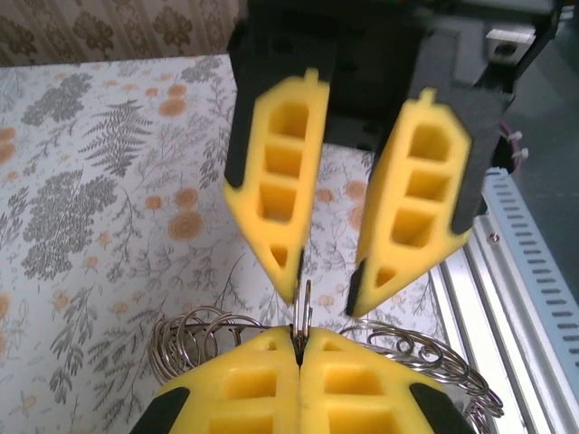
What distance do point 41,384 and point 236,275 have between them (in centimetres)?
19.4

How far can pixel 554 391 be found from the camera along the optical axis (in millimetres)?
288

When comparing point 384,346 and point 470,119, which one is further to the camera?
point 384,346

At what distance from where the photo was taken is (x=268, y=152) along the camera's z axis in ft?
0.335

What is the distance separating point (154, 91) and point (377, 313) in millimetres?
461

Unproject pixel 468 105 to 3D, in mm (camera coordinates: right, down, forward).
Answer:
(49, -31, 97)

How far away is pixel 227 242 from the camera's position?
383 millimetres

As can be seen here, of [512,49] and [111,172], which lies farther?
[111,172]

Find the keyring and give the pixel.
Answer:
(185,339)

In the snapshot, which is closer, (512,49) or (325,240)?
(512,49)

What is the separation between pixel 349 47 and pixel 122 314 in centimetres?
33.0

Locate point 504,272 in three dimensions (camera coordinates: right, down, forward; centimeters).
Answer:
(21.2, 5.5, 34.9)

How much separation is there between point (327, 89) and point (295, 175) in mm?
26

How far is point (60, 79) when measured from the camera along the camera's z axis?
1.882ft

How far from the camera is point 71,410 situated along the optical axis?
0.967ft

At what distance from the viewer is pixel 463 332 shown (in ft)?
1.048

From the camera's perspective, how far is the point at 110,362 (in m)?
0.316

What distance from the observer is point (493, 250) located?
363 mm
